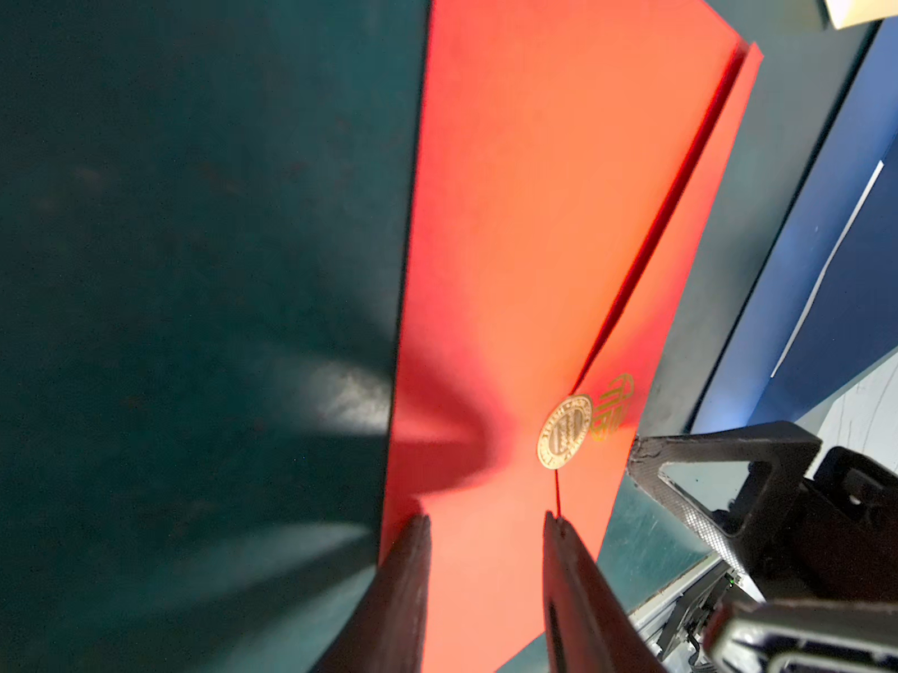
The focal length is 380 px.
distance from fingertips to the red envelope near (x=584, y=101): 10 centimetres
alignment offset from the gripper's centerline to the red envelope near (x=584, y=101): right by 2 centimetres / up by 9 centimetres
